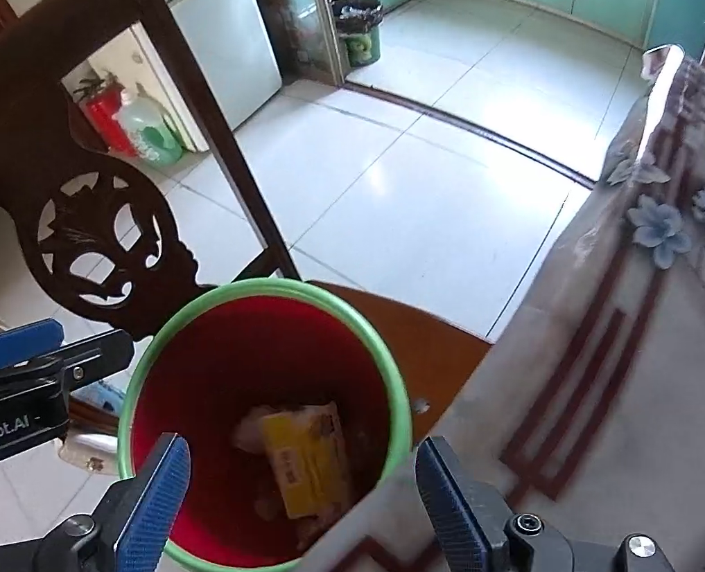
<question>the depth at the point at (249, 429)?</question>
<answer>17.9 inches or so.</answer>
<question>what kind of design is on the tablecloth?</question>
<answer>it has bluish-grey flowers and dark reddish angular lines on a pale background.</answer>
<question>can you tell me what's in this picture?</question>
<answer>a gripper's view looking down into a bin with some trash in it, sitting on a wooden chair beside a covered table in a room with a white tiled floor.</answer>
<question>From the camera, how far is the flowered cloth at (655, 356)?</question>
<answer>Its depth is about 8.4 inches.</answer>
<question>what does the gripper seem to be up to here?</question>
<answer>it looks like it's putting trash into a bin, or maybe about to take something out.</answer>
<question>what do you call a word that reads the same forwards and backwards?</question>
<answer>it's called a palindrome, like "level".</answer>
